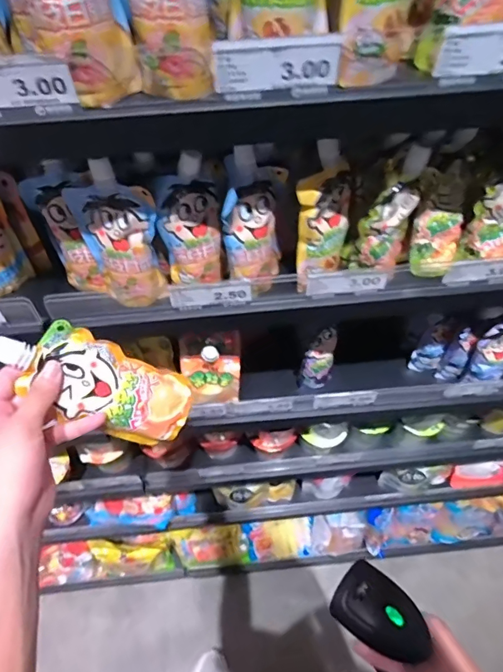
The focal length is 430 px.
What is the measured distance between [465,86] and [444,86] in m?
0.017

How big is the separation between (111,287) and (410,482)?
3.197ft

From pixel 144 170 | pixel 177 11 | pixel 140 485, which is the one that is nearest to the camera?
pixel 177 11

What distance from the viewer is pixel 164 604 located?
150.9cm

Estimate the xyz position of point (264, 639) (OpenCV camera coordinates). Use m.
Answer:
(0.041, 0.990, 1.418)

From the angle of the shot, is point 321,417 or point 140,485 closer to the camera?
point 321,417

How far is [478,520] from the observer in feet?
4.587

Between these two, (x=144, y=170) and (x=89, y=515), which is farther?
(x=89, y=515)

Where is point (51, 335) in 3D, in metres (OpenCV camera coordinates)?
(-0.163, 0.000, 0.355)

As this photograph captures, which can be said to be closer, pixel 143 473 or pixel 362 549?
pixel 143 473

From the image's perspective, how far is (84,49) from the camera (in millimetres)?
298

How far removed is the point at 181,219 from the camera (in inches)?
17.24

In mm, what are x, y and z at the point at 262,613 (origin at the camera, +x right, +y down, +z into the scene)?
(37, 935, 1466)

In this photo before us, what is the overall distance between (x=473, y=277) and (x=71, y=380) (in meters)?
0.463

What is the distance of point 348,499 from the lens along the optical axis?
120.5 centimetres

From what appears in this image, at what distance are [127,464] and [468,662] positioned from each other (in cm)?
69.3

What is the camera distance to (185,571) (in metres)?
1.397

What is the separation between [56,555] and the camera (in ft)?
4.212

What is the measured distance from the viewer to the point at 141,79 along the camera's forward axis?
331 millimetres

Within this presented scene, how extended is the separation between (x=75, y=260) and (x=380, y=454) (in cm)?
77.2

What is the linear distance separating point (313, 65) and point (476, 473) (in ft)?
4.068

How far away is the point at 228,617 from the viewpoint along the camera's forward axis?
143.5 cm

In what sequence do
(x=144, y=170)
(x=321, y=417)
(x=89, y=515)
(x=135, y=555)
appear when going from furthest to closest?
(x=135, y=555)
(x=89, y=515)
(x=321, y=417)
(x=144, y=170)
